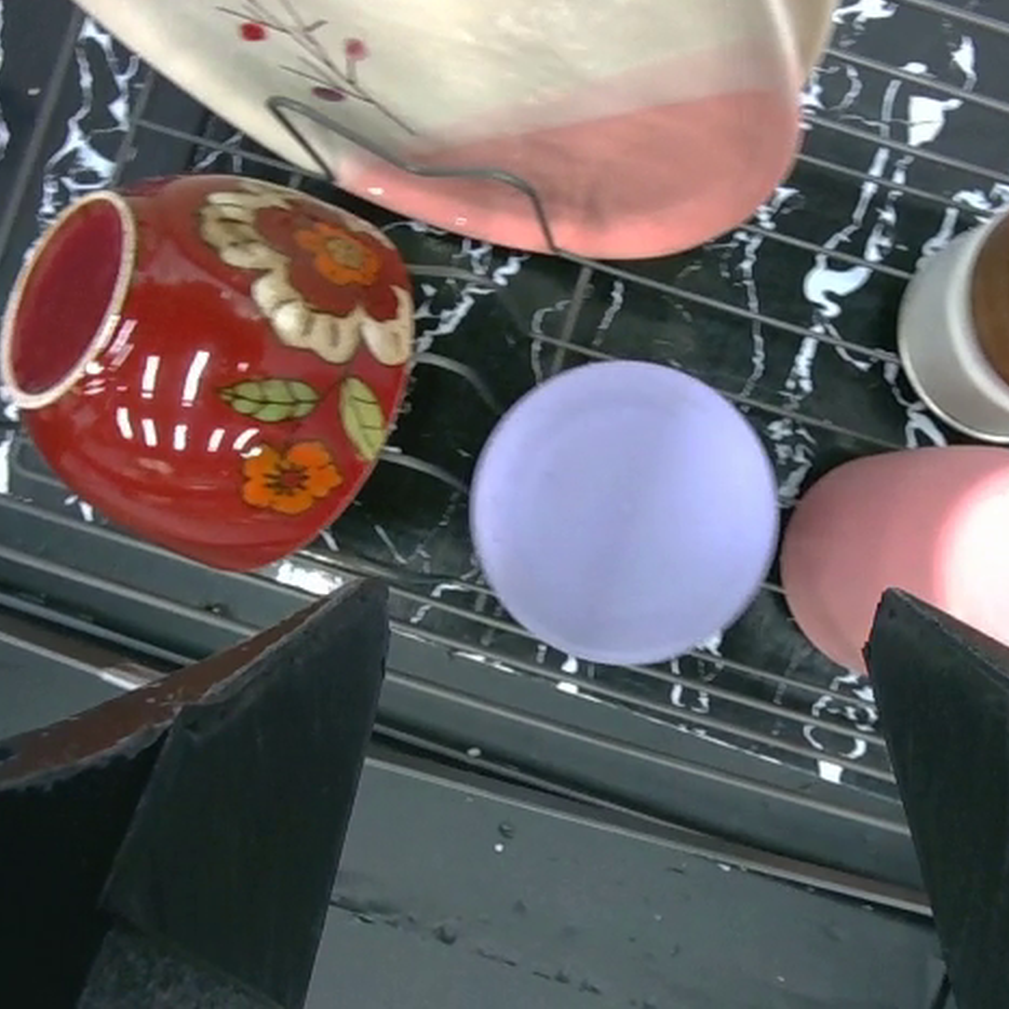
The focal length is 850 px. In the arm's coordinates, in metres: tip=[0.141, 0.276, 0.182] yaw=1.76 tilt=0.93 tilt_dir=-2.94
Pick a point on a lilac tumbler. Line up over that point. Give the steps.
Lilac tumbler: at (625, 513)
Where the gripper would land: (624, 600)
Gap right in the picture ~ 0.000 m
Gap up in the picture ~ 0.018 m
Picture right, in the arm's axes = (cos(yaw), sin(yaw)) = (cos(1.76), sin(1.76)) = (-0.188, 0.982)
Picture up, in the arm's axes = (-sin(yaw), cos(yaw)) = (-0.982, -0.188)
Move = gap right * picture right + gap up * picture up = 0.000 * (-0.188, 0.982) + 0.018 * (-0.982, -0.188) = (-0.018, -0.003) m
New position = tip + move = (0.141, 0.276) + (-0.018, -0.003) = (0.123, 0.273) m
Distance to move = sqrt((-0.018)**2 + (-0.003)**2) = 0.018 m
Lined up before moving (within 0.02 m)? 0.018 < 0.02, so yes
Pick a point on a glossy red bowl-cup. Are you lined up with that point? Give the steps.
Glossy red bowl-cup: at (206, 344)
Where the gripper would land: (624, 600)
Gap right in the picture ~ -0.100 m
Gap up in the picture ~ 0.060 m
Picture right, in the arm's axes = (cos(yaw), sin(yaw)) = (cos(1.76), sin(1.76)) = (-0.188, 0.982)
Picture up, in the arm's axes = (-sin(yaw), cos(yaw)) = (-0.982, -0.188)
Move = gap right * picture right + gap up * picture up = -0.100 * (-0.188, 0.982) + 0.060 * (-0.982, -0.188) = (-0.040, -0.109) m
New position = tip + move = (0.141, 0.276) + (-0.040, -0.109) = (0.101, 0.167) m
Distance to move = sqrt((-0.040)**2 + (-0.109)**2) = 0.116 m
Lined up (within 0.02 m)? 0.116 >= 0.02, so no
